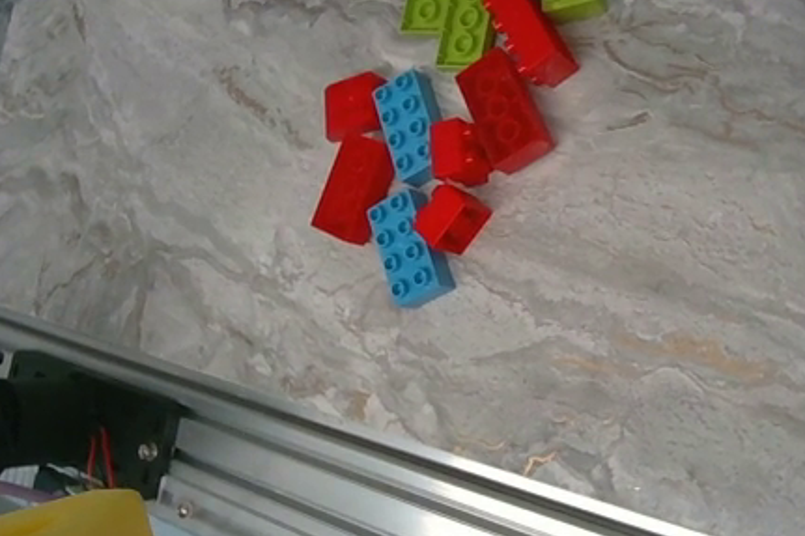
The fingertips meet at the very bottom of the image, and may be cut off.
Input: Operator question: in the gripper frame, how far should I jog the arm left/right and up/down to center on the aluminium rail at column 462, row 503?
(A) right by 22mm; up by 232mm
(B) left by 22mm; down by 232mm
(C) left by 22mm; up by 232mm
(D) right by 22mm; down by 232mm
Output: B
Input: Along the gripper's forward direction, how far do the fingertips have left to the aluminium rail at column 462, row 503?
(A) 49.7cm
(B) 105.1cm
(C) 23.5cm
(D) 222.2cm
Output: C
